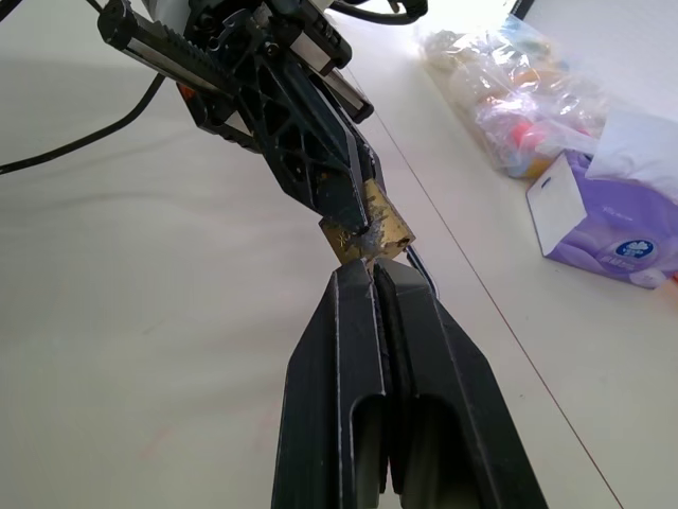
> So how far away from us is the spot at pixel column 644, row 185 in this picture in inches? Answer in a sentence.
I'd estimate 13.6 in.
> Find which of the spot at pixel column 585, row 280 and the spot at pixel column 320, row 49 lies farther from the camera. Answer in a sentence.
The spot at pixel column 585, row 280 is the more distant one.
> Estimate how far from the lens the spot at pixel column 296, row 154 is. (Unit: inches) Tell me briefly.
Roughly 5.4 in.
> Depth estimate for the spot at pixel column 504, row 330, please. (Unit: inches) Answer in a sentence.
I'd say 11.8 in.
> is the spot at pixel column 304, row 80 behind the spot at pixel column 534, row 91 depth-wise
nope
> If I drew a straight line from the spot at pixel column 644, row 185 to the spot at pixel column 585, row 280, how long would it be in inches? Tell me briefly.
3.6 in or so.
